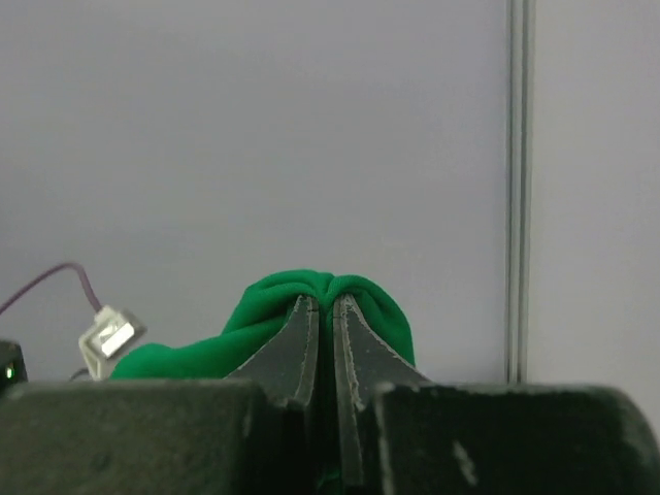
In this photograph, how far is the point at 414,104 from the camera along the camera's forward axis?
710 mm

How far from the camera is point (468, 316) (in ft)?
2.776

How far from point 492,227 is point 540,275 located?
11.8cm

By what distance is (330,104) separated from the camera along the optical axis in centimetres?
68.5

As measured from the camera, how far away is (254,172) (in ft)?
2.275

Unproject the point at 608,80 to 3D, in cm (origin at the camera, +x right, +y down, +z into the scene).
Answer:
(36.4, -21.7, 57.4)

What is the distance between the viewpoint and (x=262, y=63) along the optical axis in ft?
2.122

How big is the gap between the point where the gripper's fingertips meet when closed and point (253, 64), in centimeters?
58.1

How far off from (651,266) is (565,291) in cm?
17.1

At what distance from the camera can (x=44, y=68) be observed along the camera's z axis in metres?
0.594

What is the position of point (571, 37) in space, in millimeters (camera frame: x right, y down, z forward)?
(345, -299, 628)

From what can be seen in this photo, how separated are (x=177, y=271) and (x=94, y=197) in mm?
164

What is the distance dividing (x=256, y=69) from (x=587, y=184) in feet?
1.660

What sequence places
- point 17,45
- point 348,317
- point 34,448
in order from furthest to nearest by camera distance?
point 17,45, point 348,317, point 34,448

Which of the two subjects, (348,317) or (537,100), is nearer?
(348,317)

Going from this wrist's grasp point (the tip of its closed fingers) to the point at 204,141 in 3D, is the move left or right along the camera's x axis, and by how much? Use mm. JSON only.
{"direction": "left", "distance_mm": 186}

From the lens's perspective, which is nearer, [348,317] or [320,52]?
[348,317]

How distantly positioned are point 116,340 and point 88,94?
397 mm

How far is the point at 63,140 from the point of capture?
624 mm

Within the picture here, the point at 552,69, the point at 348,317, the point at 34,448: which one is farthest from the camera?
the point at 552,69

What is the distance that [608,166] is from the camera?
0.592 meters

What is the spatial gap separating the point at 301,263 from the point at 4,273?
1.469 feet

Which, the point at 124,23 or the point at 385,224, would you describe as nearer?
the point at 124,23

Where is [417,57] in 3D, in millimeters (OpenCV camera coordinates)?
(135, -295, 687)

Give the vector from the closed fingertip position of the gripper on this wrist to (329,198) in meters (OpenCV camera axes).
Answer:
(0.000, -0.098, 0.579)

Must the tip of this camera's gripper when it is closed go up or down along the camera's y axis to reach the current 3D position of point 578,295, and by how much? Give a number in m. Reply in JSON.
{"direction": "down", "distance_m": 0.056}

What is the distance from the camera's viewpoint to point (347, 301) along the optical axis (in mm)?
129
